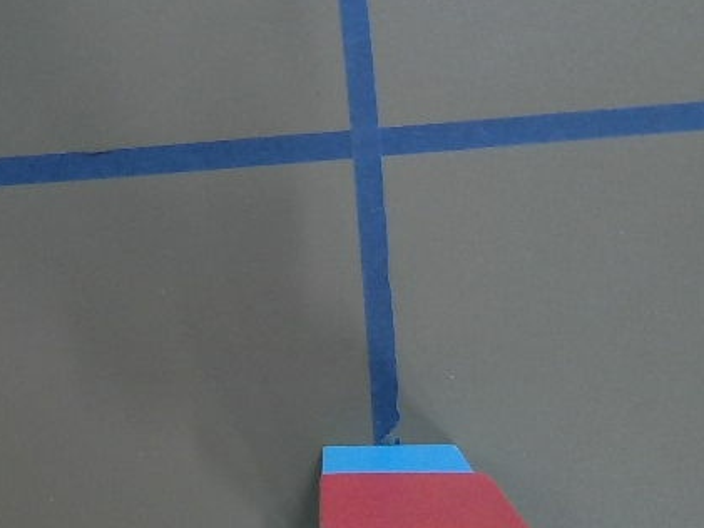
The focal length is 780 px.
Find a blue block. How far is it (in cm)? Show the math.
Location: (375, 456)
Edge pixels: (323, 460), (465, 458)
Size in the image = √((465 - 323)² + (460 - 458)²) = 142 px
True size ≈ 4.7 cm
Depth = focal length × true size / size in the image = 780 × 4.7 / 142 = 25.8 cm
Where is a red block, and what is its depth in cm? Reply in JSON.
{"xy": [393, 510], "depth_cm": 19.4}
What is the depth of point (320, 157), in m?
0.273
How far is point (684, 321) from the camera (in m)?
0.275
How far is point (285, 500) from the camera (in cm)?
27.7
